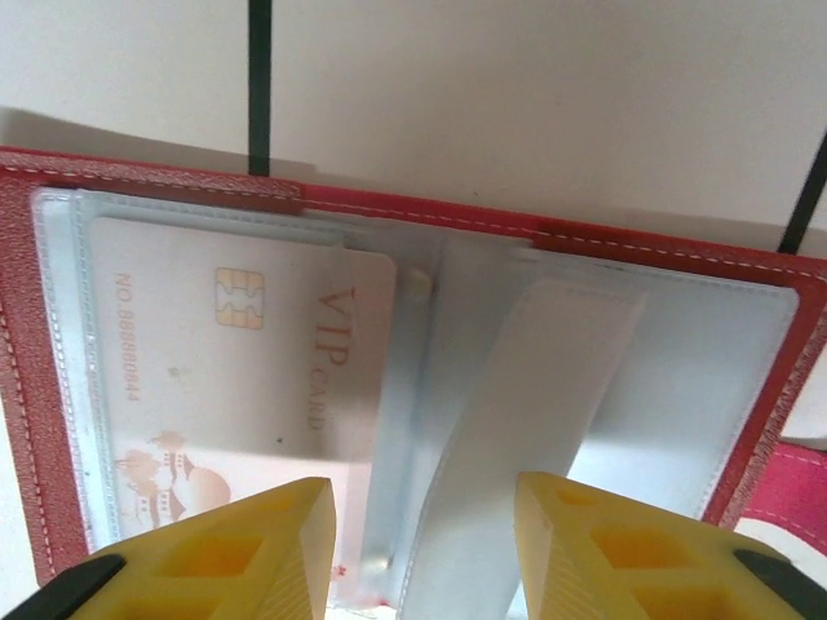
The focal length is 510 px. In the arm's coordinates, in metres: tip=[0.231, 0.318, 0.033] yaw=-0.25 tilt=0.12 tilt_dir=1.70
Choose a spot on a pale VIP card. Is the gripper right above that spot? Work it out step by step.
Pale VIP card: at (242, 345)
Where the gripper would land: (426, 455)
Offset right in the image ~ -0.035 m
Offset up in the image ~ 0.027 m
Image right, in the arm's axes = (cos(yaw), sin(yaw)) = (cos(-0.25), sin(-0.25)) = (0.969, -0.247)
Image up, in the arm's axes = (-sin(yaw), cos(yaw)) = (0.247, 0.969)
Move = offset right * image right + offset up * image up = -0.035 * (0.969, -0.247) + 0.027 * (0.247, 0.969) = (-0.027, 0.035) m
Goal = tip + move = (0.231, 0.318) + (-0.027, 0.035) = (0.204, 0.353) m
Distance to move = sqrt((-0.027)**2 + 0.035**2) = 0.044 m
Lined up (within 0.02 m)? 0.044 >= 0.02, so no
